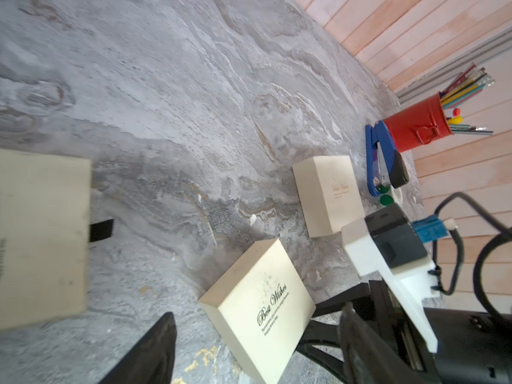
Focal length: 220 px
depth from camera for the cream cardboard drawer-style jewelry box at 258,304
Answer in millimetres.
169mm
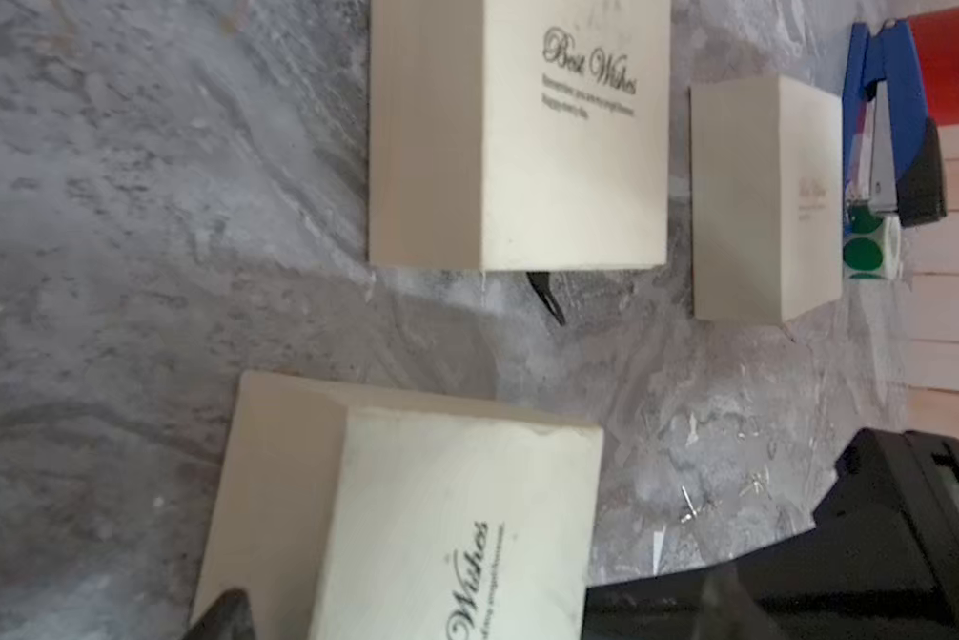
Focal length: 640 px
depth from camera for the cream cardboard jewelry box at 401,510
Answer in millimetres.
104mm
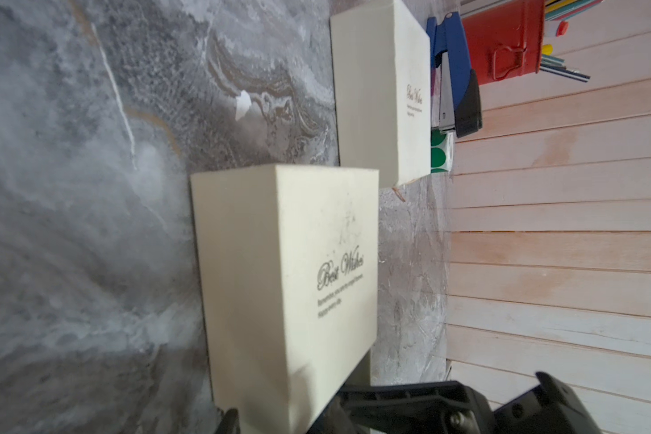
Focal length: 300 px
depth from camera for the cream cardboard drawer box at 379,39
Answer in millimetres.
157mm
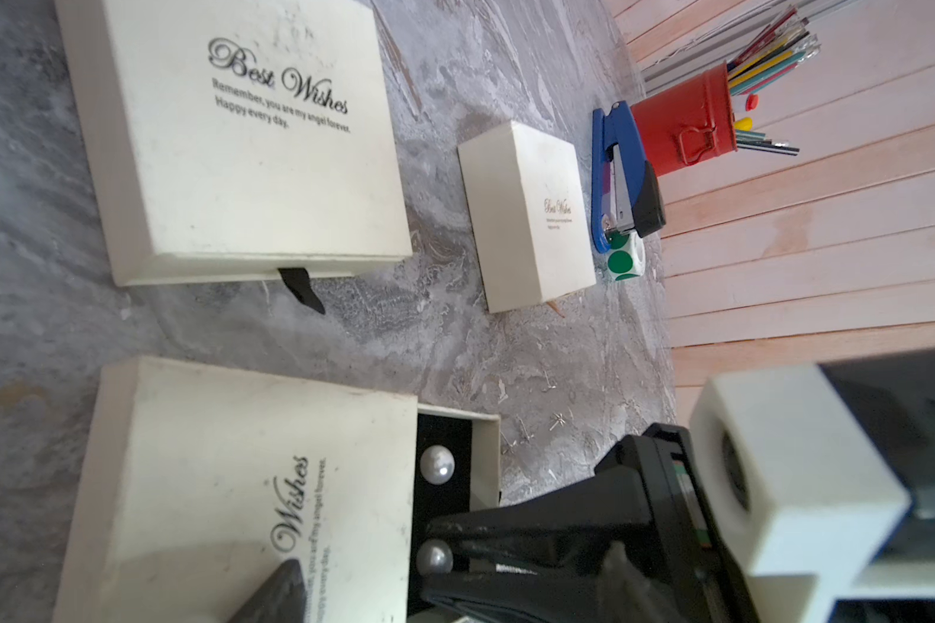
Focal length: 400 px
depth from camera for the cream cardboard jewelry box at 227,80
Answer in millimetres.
95mm
